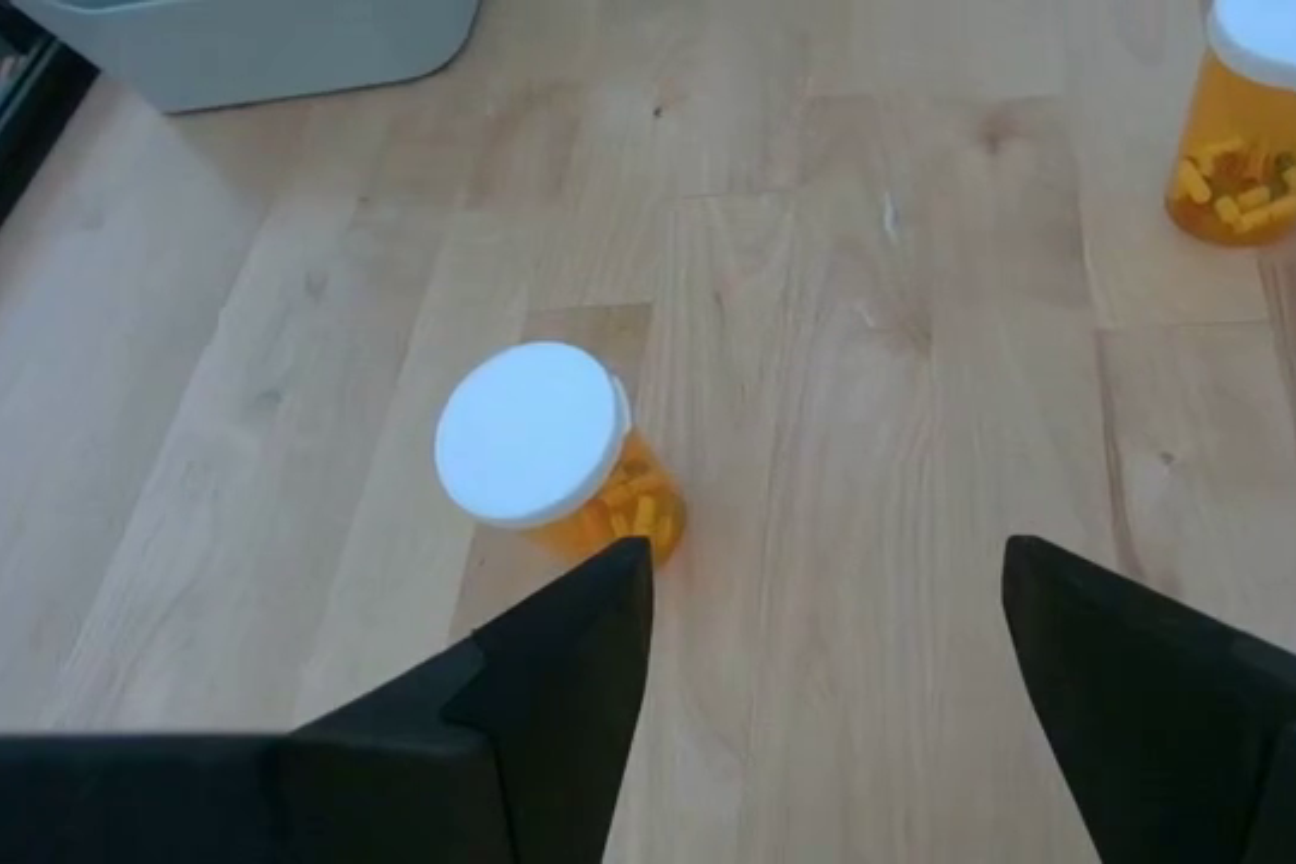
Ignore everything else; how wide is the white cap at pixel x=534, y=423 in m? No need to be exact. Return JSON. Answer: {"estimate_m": 0.04}
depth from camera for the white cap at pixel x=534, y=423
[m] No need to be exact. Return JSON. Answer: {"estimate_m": 0.18}
